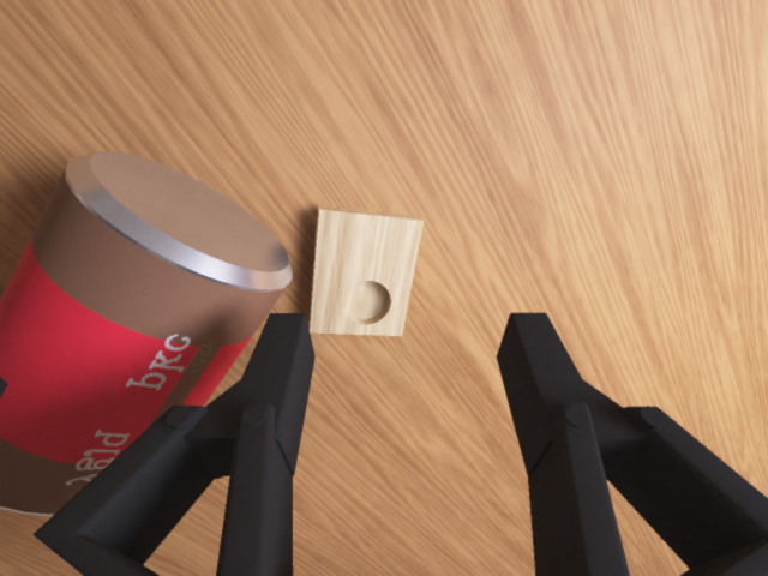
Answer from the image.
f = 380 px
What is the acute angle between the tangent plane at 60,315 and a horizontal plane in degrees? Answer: 20 deg
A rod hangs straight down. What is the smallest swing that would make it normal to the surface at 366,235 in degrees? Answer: 0 deg
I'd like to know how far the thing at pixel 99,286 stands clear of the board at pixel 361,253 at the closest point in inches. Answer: 0.6 inches
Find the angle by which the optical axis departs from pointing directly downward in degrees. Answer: 26 deg
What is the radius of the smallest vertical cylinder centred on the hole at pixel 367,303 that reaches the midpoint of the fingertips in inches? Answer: 1.0 inches
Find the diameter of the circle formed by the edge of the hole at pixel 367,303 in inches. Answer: 0.9 inches
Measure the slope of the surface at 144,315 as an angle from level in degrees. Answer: 6 deg
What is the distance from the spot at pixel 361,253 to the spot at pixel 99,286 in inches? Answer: 4.0 inches
